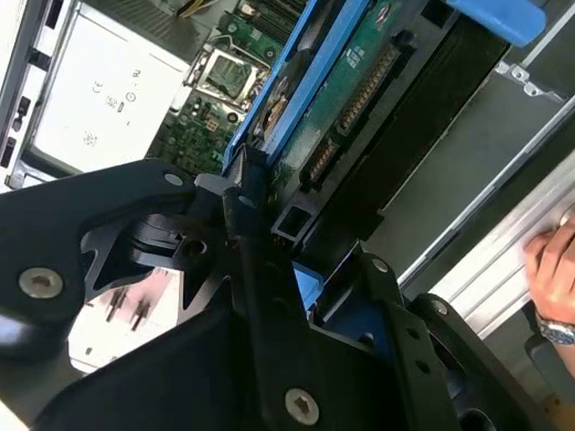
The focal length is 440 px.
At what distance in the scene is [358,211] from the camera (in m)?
0.125

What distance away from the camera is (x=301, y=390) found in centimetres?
7.0

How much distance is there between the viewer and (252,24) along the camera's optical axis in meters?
0.403

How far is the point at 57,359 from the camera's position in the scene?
0.224 ft

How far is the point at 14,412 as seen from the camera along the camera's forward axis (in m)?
0.058

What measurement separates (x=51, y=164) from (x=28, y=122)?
3.8 cm

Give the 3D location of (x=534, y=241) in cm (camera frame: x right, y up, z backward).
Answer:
(31.4, -3.4, -57.2)

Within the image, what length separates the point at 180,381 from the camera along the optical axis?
68 mm

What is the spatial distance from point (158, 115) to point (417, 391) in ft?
0.890

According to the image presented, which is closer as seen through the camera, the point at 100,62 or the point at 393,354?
the point at 393,354

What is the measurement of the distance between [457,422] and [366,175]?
0.206 ft

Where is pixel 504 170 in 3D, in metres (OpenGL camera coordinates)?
(0.161, 0.034, -0.332)

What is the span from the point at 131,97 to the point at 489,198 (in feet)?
0.898

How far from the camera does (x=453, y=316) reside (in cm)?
12.2

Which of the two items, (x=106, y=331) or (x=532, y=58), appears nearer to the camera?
(x=532, y=58)

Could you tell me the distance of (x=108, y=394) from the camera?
0.061 meters

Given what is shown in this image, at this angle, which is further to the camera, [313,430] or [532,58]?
[532,58]

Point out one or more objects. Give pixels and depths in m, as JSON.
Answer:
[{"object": "disk", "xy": [351, 85], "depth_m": 0.118}]
